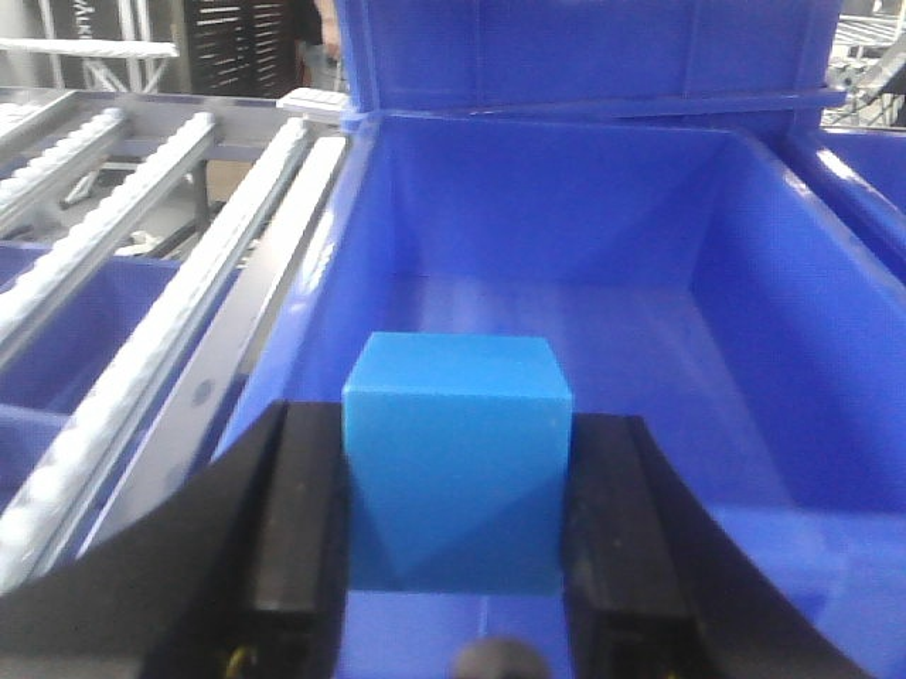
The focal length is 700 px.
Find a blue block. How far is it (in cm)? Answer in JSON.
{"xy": [456, 467], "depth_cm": 10.5}
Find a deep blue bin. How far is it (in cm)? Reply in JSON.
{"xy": [595, 270], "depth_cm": 69.0}
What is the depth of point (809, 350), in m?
0.468
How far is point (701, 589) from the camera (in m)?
0.075
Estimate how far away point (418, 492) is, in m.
0.107
